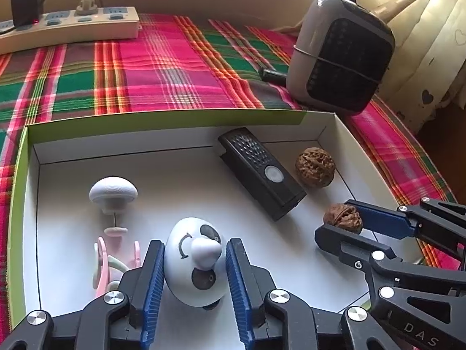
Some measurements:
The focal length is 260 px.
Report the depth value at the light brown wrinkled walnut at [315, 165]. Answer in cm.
I'd say 17 cm.
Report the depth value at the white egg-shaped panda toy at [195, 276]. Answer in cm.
I'd say 11 cm.
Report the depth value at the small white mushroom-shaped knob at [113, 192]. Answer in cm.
I'd say 13 cm.
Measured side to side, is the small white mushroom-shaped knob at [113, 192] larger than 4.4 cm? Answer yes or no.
No
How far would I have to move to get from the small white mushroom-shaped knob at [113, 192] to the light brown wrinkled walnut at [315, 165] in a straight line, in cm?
My estimate is 14 cm.
